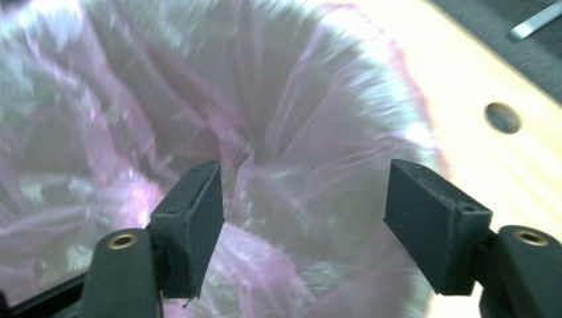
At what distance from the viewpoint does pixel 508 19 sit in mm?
1440

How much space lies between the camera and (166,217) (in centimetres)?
6.6

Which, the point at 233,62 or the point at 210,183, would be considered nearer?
the point at 210,183

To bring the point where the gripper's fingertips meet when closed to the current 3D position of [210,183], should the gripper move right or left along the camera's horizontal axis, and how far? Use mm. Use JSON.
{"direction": "left", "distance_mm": 30}

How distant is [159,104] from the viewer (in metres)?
0.201

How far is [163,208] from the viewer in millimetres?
69

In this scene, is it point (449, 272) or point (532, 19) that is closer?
point (449, 272)

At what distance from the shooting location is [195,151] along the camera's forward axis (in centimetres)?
23.2

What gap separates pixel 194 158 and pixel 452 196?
0.647 ft

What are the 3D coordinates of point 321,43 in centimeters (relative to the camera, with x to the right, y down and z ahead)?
(2.2, -6.3, 15.6)

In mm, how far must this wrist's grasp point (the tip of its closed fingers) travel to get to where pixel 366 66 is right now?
69

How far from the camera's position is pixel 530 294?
0.162 feet

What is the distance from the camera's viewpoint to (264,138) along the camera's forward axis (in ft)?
0.730

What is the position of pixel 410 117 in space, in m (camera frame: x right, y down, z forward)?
(0.059, -0.019, 0.131)

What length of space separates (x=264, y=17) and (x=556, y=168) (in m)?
0.410

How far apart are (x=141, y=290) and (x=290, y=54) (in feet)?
0.487

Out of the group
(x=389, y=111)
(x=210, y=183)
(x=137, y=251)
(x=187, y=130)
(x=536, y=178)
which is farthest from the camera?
(x=536, y=178)

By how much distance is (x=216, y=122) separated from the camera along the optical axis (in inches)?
8.70

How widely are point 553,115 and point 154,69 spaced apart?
0.494 metres

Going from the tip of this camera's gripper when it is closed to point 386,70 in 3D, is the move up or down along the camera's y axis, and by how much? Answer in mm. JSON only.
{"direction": "up", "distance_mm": 49}

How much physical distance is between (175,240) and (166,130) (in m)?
0.164

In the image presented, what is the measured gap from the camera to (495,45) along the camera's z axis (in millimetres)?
1358

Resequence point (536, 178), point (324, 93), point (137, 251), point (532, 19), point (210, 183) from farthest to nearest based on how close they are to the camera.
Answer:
point (532, 19) > point (536, 178) > point (324, 93) > point (210, 183) > point (137, 251)

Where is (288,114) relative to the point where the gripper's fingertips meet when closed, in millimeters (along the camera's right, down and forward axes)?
(-3, -37, 84)

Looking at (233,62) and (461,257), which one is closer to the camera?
(461,257)

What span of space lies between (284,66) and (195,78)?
0.062 metres

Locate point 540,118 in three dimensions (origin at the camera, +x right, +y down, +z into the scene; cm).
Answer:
(34.9, -5.4, 38.5)
